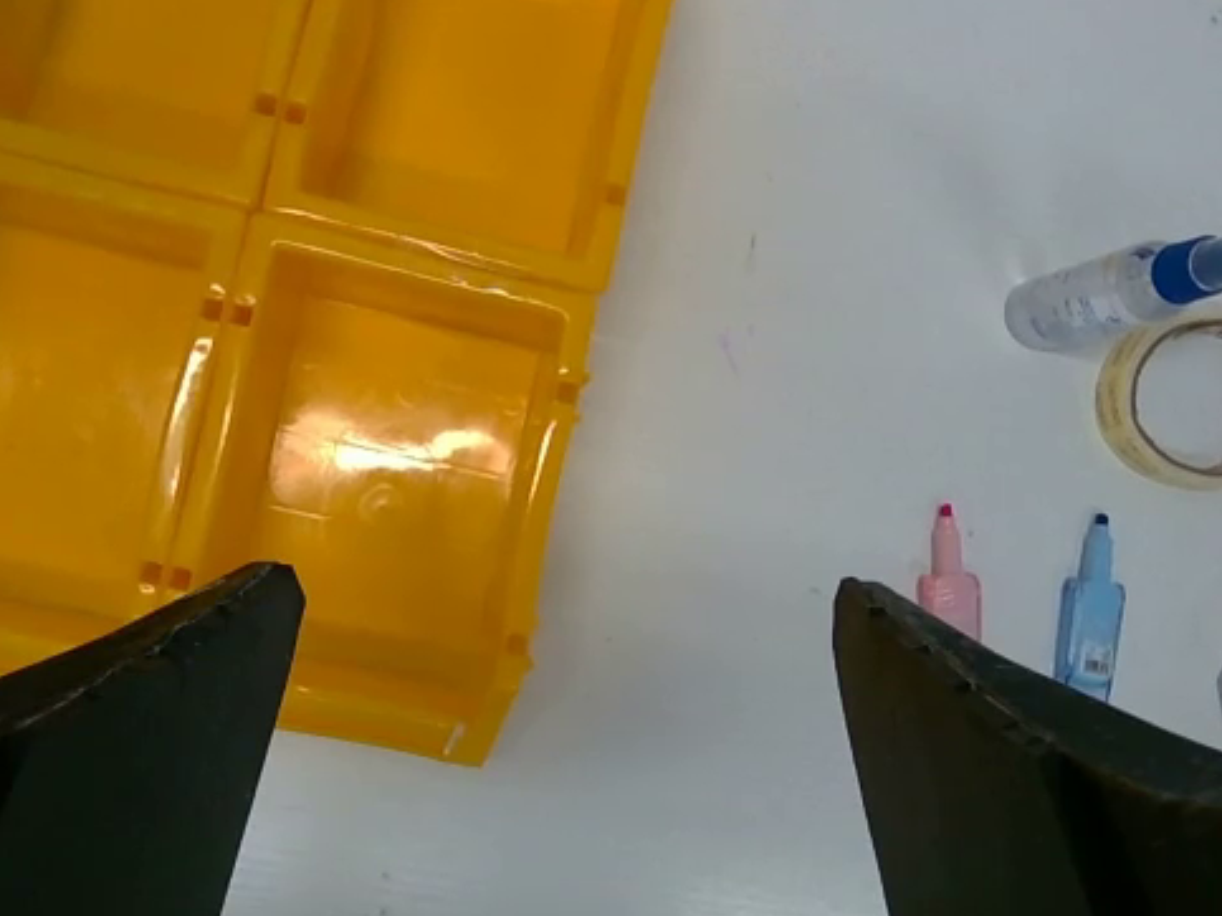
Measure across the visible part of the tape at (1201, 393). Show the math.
True size ≈ 8.2 cm
Opposite edges: (1201, 317), (1201, 489)
Apparent size = 489 − 317 = 172 px
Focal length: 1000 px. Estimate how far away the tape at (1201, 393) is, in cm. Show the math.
Distance from the camera = focal length × true size / apparent size = 1000 × 8.2 / 172 = 47.7 cm
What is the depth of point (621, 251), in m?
0.426
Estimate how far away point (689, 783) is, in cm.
42.7
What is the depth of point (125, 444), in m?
0.390
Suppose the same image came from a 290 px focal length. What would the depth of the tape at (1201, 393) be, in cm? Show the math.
Distance from the camera = focal length × true size / apparent size = 290 × 8.2 / 172 = 13.8 cm
